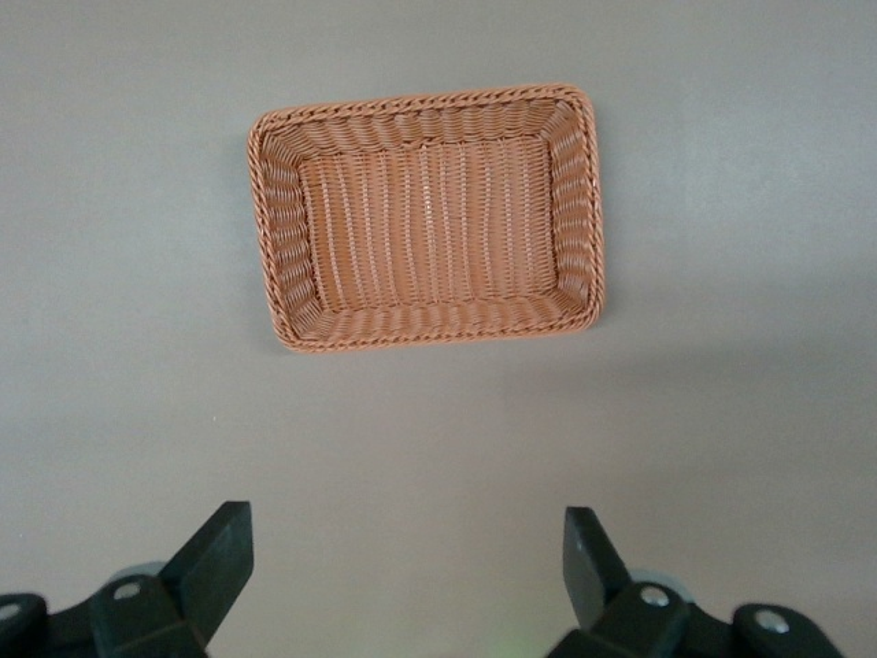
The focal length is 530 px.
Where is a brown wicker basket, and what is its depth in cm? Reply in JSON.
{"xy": [421, 218], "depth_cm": 58.7}
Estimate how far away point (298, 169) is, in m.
0.58
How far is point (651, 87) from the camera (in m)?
0.57
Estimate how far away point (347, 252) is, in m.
0.59
